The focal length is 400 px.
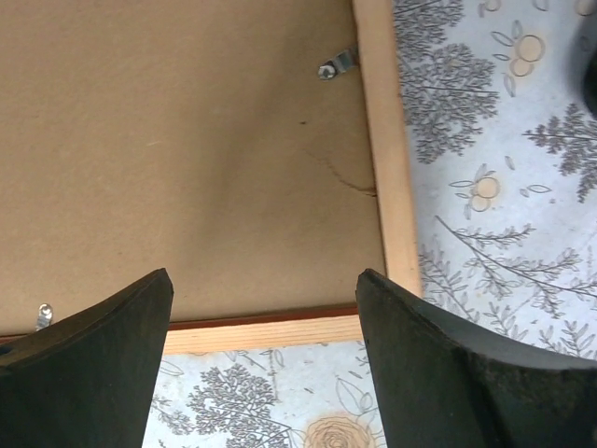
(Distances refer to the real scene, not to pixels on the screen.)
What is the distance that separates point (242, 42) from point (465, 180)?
0.119 m

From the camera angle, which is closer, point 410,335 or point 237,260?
point 410,335

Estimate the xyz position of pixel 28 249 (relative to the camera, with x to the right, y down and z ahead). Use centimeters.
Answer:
(-15.2, 1.4, 21.3)

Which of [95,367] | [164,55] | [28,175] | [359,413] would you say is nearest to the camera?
[95,367]

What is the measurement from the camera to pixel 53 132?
7.66 inches

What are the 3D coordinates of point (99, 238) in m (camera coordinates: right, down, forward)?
(-0.107, 0.008, 0.207)

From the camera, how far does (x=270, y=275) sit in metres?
0.203

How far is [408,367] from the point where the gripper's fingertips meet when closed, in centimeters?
6.6

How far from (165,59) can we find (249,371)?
171mm

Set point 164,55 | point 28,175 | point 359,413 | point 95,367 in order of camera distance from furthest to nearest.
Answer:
point 359,413
point 28,175
point 164,55
point 95,367

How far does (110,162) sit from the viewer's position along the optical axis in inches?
7.71

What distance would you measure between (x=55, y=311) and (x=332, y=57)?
0.666ft

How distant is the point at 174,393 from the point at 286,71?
7.65 inches

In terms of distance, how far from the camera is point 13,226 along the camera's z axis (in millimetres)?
210

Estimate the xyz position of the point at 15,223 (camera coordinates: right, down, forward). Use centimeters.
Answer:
(-15.7, 0.0, 21.0)

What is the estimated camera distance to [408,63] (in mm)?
183

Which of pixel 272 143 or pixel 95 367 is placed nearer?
pixel 95 367

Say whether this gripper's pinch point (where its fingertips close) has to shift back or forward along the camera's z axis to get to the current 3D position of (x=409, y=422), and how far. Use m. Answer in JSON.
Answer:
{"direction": "back", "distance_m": 0.052}

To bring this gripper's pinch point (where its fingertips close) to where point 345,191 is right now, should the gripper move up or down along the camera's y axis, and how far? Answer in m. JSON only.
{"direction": "up", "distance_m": 0.035}

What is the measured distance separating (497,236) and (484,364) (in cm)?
14.8

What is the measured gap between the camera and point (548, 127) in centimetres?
18.4

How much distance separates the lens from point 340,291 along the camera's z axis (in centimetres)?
20.1

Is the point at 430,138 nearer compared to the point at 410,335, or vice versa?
the point at 410,335

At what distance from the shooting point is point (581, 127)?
18.2 cm

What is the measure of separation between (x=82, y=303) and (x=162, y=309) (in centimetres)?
11.7

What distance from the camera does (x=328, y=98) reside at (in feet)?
0.589

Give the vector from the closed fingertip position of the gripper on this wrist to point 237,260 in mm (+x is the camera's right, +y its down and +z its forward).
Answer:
(-18, -1, 54)
